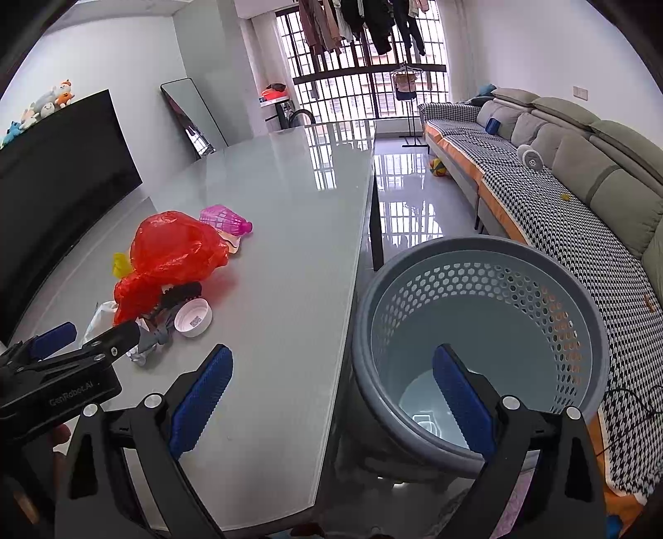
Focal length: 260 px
Of the surface at (393,110) and the surface at (246,401), the one in front from the camera's view is the surface at (246,401).
In camera coordinates, the surface at (434,438) has a depth of 130 mm.
The photo places the surface at (118,239) at a depth of 494 mm.
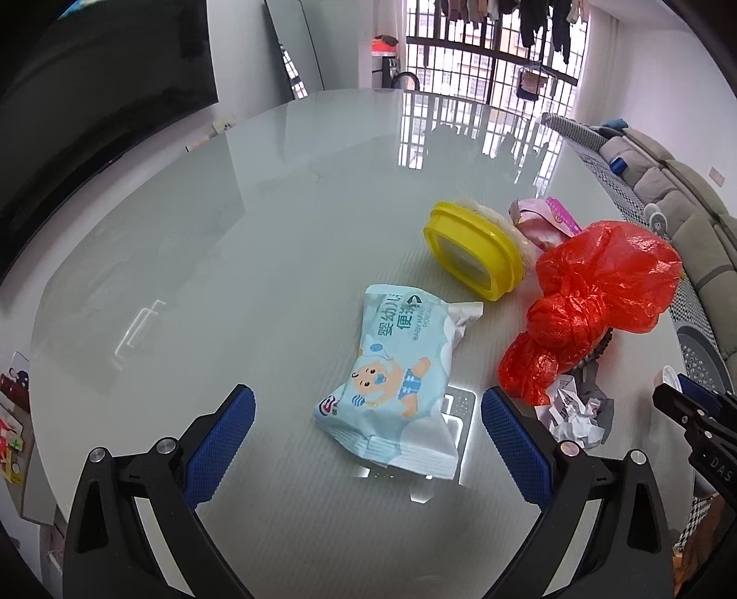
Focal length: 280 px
Of the surface at (439,312) and the surface at (251,183), the one in front from the camera's view is the surface at (439,312).
In camera coordinates, the surface at (466,224) has a depth of 152 mm.
The photo places the surface at (204,384) at a depth of 155 mm.
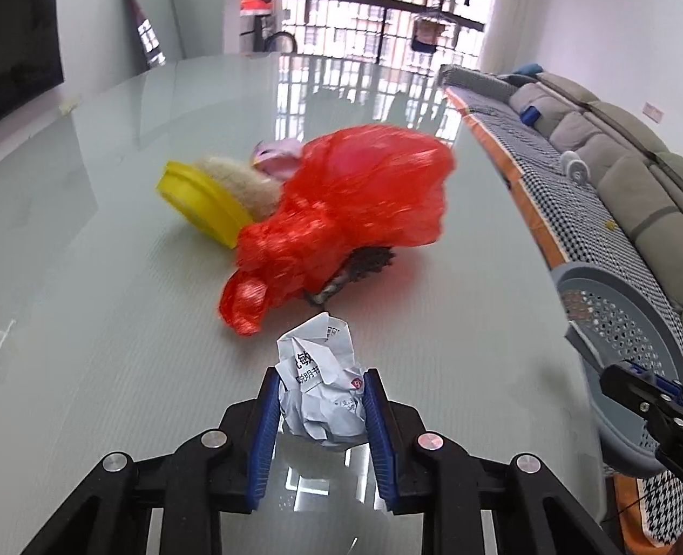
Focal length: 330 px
Of the surface at (361,110) and the surface at (192,48), the one in front from the camera's view is the surface at (361,110).
In camera coordinates, the surface at (394,227) has a depth of 162 mm.
The photo places the surface at (475,80) at a depth of 2208 mm.
